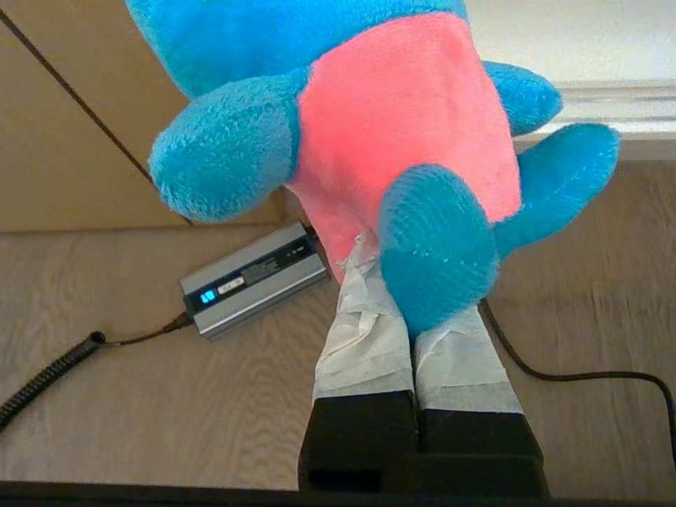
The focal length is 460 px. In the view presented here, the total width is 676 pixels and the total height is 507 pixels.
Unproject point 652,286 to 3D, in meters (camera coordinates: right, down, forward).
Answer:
(0.485, 0.051, 0.686)

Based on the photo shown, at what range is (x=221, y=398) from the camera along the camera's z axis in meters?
0.693

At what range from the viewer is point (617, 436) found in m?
0.613

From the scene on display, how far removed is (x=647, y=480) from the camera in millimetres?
589

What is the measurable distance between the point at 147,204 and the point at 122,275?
0.152 m

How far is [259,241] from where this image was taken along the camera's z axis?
729 millimetres

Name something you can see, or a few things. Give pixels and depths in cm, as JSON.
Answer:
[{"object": "teal monster", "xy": [389, 133], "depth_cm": 12.4}]

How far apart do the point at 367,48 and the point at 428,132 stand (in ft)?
0.104

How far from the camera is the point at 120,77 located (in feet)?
1.558

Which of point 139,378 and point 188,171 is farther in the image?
point 139,378

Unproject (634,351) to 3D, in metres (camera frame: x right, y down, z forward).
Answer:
(0.435, 0.144, 0.652)

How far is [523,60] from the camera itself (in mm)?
777

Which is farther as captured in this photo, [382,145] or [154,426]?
[154,426]

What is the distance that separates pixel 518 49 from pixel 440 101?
2.579 feet

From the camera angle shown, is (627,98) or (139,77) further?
(627,98)

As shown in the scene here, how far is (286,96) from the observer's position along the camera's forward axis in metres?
0.130

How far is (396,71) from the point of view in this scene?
5.02 inches

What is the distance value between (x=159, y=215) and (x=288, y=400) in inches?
14.01
